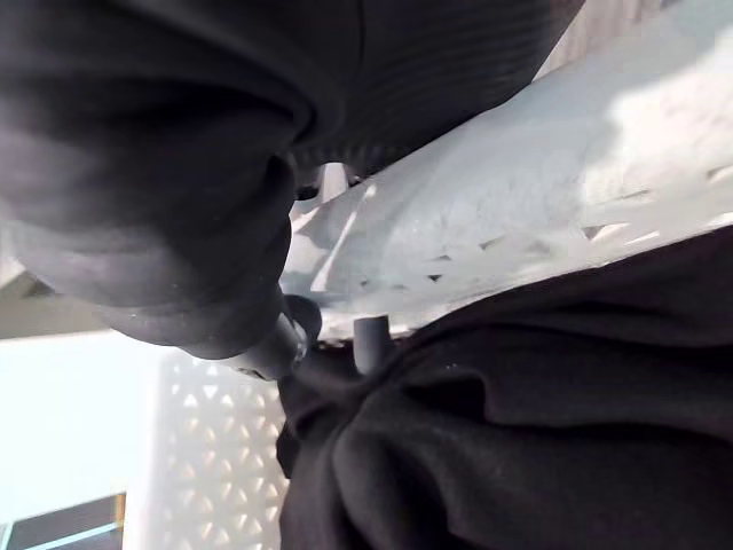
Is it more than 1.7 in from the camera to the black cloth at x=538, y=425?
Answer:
Yes
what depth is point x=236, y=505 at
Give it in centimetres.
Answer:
18.7 cm
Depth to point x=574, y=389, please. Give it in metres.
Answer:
0.087 m
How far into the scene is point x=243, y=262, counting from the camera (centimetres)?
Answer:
6.2 cm
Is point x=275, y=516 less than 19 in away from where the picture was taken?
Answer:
Yes
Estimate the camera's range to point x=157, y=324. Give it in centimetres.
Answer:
6.6 cm
